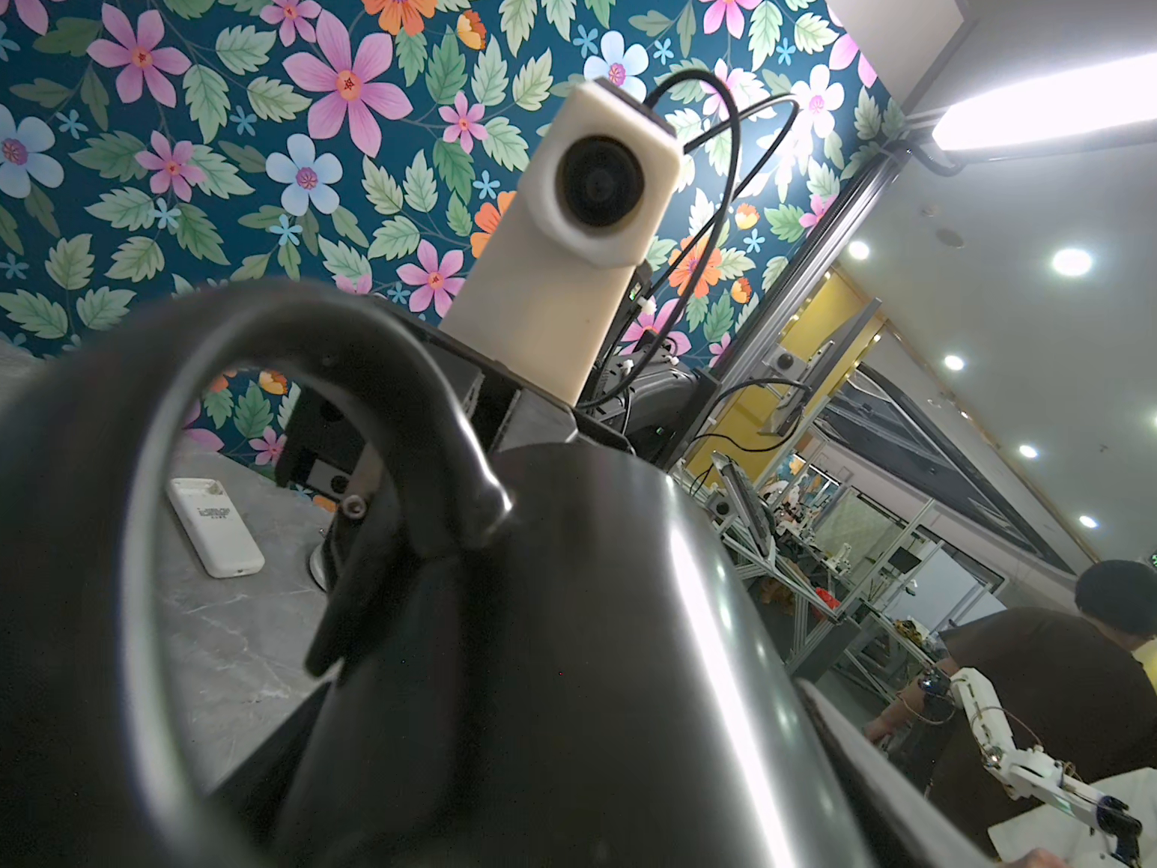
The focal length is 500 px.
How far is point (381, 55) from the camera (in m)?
0.613
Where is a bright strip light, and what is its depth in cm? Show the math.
Location: (1087, 108)
Edges: (1122, 59), (1137, 122)
Size in pixels = sqrt((1137 - 1122)^2 + (122 - 59)^2) = 65 px
Real size: about 6.3 cm
Depth = focal length * real size / size in pixels = 500 * 6.3 / 65 = 48.5 cm
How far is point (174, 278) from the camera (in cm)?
64.3
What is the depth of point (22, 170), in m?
0.577
